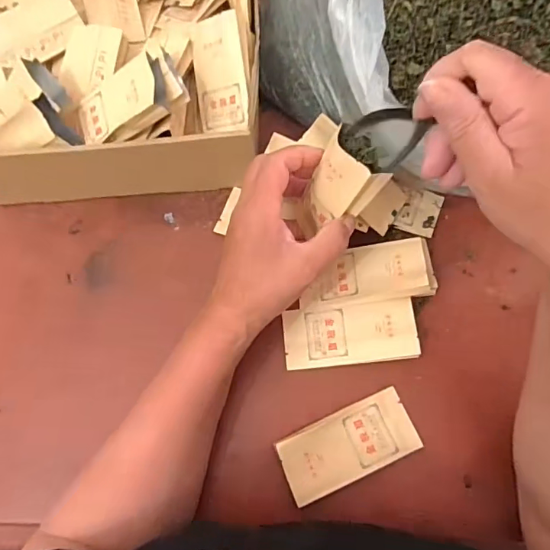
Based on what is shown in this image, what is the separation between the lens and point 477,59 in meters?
0.226

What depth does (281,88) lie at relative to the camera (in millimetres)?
457

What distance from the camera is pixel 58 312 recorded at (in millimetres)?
433

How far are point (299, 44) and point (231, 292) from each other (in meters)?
0.244

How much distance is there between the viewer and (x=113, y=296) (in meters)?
0.437

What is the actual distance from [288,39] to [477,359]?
0.328m

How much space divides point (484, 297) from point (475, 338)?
0.039 metres

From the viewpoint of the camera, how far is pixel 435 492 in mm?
372

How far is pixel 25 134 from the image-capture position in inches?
15.69

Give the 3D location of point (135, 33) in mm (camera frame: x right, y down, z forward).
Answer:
(-138, -239, 469)

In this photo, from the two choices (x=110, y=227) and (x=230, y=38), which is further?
(x=110, y=227)

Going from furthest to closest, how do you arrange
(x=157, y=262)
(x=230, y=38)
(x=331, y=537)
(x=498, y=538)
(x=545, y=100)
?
1. (x=157, y=262)
2. (x=230, y=38)
3. (x=498, y=538)
4. (x=331, y=537)
5. (x=545, y=100)

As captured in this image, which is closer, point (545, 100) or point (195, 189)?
point (545, 100)

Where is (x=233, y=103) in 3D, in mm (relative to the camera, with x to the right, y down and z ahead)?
(-36, -150, 416)

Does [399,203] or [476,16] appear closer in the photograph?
[476,16]

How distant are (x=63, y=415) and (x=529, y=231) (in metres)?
0.389

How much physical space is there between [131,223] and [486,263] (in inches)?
12.97

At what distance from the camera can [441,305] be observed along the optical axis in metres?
0.415

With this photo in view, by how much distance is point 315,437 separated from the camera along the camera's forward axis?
374 mm

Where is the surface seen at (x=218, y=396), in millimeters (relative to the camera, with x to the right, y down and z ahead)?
(-43, 92, 358)

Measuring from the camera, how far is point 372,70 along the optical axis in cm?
33.6

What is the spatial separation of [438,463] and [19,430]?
35.4 centimetres

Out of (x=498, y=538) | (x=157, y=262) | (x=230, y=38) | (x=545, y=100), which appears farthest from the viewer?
(x=157, y=262)
